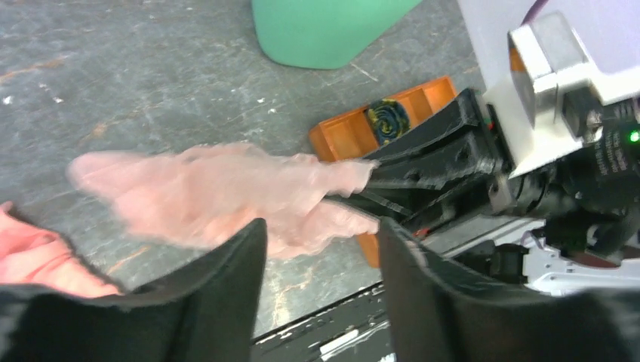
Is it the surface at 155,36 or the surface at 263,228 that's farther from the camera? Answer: The surface at 155,36
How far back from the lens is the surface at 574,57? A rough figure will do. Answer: About 6 inches
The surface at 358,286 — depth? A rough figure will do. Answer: About 22 inches
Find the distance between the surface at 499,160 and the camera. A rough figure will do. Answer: About 7 inches
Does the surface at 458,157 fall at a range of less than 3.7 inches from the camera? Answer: No
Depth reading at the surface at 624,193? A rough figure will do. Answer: About 8 inches
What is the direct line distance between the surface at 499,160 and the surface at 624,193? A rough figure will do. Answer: About 3 inches
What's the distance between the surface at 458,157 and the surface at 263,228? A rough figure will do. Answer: About 5 inches
